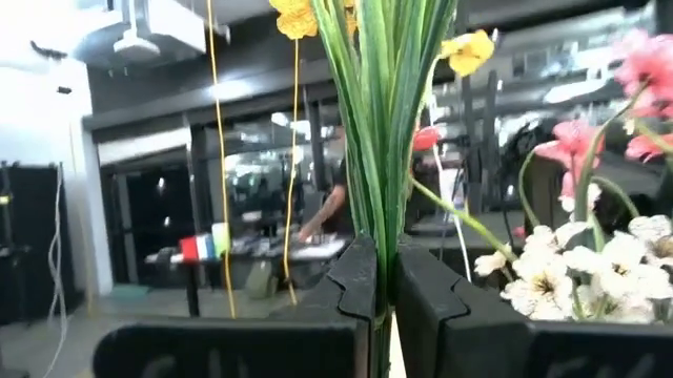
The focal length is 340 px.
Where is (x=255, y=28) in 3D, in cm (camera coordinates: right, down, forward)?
(-84.6, -163.5, 338.1)

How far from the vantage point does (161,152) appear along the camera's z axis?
3.859 m

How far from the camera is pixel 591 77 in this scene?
113.68 inches

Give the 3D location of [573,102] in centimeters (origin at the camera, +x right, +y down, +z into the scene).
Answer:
(203.1, -78.2, 292.6)

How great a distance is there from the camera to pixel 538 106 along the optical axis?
2999mm

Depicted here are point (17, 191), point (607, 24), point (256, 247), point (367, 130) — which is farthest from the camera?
point (17, 191)

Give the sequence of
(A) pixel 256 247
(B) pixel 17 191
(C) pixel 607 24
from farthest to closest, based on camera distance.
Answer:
(B) pixel 17 191
(C) pixel 607 24
(A) pixel 256 247

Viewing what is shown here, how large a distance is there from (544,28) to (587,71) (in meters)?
0.523

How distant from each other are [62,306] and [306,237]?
2901mm

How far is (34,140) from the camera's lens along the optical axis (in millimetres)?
3329

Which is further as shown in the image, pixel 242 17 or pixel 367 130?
pixel 242 17

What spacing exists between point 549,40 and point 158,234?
4456 millimetres

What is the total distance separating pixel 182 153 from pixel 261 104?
3.660ft

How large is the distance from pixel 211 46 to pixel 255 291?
2.559 m

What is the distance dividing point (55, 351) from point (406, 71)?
3.848m

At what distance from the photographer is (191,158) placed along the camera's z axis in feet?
12.377

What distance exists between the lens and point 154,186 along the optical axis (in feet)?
12.851

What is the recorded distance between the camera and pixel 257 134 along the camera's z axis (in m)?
3.660

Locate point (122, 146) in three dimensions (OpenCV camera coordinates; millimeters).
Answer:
(-2548, -538, 3960)

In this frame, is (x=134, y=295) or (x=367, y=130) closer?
(x=367, y=130)

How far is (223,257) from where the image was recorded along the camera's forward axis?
7.363 feet

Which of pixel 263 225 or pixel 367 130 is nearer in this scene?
pixel 367 130

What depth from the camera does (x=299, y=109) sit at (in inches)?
139.81
